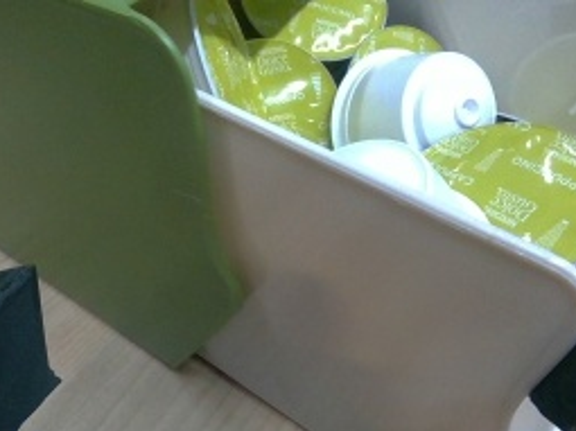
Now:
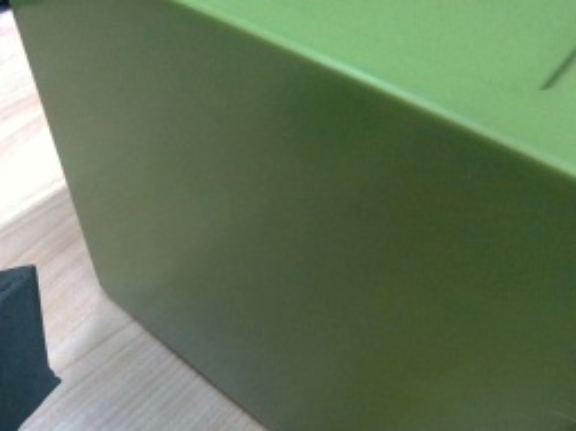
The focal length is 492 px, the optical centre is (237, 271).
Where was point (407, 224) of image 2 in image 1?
[69, 75]
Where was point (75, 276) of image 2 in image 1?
out of view
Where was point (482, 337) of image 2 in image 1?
[135, 152]
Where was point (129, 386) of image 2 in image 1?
out of view
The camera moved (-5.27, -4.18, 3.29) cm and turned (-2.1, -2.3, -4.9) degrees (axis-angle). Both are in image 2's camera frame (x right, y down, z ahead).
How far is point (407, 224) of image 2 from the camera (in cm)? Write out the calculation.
Match in image 1: (69, 75)
Lens distortion: small
Corrected for the turn = (69, 75) rotated by (2.1, 2.3, 4.9) degrees = (106, 43)
Parallax in x = 106 − 407 = -301 px
Pixels from centre = 106 − 237 = -131 px
Depth = (focal length × move right − pixels from centre × move ahead) / parallax = (492 × (-5.27) − (-131) × 3.29) / (-301) = (-2592.84 − (-430.99)) / (-301) = -2161.85 / (-301) = 7.2 cm
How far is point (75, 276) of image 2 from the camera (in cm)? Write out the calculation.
Match in image 1: out of view, so can't triangulate
Depth ≈ 20.3 cm
